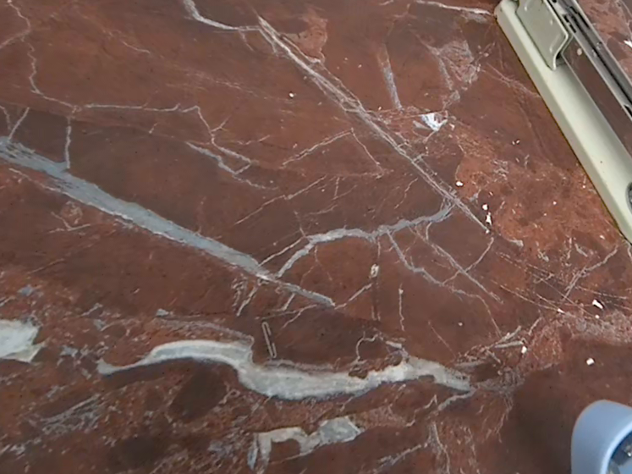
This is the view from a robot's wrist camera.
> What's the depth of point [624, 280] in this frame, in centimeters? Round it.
I'd estimate 24 cm.
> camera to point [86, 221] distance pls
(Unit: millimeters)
Estimated at 226 mm.
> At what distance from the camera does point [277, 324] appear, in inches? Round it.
9 in or so.
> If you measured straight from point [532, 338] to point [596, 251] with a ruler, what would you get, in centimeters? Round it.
Looks like 6 cm.
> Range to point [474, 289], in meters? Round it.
About 0.23 m.
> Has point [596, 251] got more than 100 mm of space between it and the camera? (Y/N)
Y.
